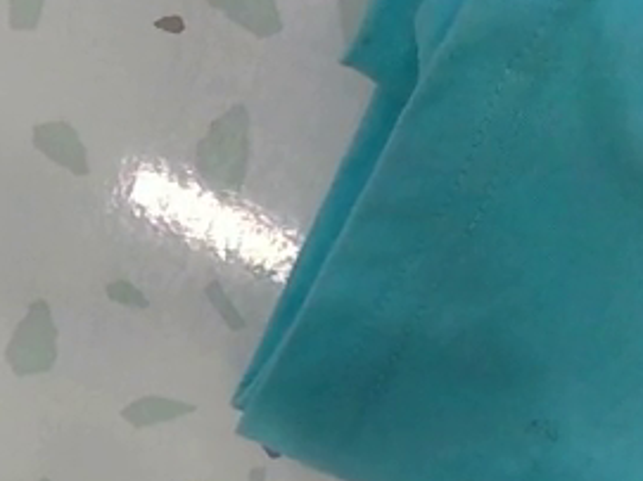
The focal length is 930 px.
Could you estimate how far the spot at pixel column 433, row 389 is from the camera?

0.181 meters

How much is the distance from the spot at pixel column 518, row 299 to the spot at pixel column 430, row 477?

0.043 meters

How far back from the lens is the spot at pixel column 582, row 342?

0.172 meters

Estimate depth: the spot at pixel column 430, row 477.

0.186 meters

Quick one: depth of the spot at pixel column 527, row 245?

0.170 meters

In this picture, how far from the camera is the spot at pixel column 122, row 316?

0.191 meters

How far back from the lens is the spot at pixel column 88, row 119?

0.182 meters

Report the depth value at the spot at pixel column 518, row 299.

0.173 meters

